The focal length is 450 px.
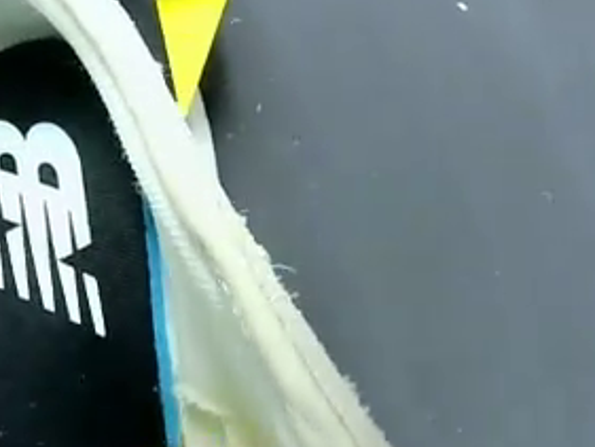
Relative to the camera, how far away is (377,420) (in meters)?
0.129

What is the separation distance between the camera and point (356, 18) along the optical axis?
0.164 metres

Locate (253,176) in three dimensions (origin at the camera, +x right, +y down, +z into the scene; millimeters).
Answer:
(-14, -15, 143)

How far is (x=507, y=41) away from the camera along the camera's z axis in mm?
172

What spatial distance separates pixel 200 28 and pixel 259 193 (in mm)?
54

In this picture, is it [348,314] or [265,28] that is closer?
[348,314]

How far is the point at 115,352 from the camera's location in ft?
0.396

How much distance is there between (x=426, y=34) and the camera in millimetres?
166

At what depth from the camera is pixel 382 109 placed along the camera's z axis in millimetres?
154

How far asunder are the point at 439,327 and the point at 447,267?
0.019m

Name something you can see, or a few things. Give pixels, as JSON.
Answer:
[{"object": "insole", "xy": [41, 265]}]

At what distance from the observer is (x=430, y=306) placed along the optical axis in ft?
0.456

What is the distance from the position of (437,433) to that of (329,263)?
65 mm

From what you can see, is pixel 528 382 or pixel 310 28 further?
pixel 310 28

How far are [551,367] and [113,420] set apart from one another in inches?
5.99

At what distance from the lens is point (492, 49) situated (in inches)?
6.65

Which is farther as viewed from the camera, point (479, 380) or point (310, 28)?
point (310, 28)

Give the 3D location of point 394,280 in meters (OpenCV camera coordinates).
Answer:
(0.031, 0.017, 0.140)
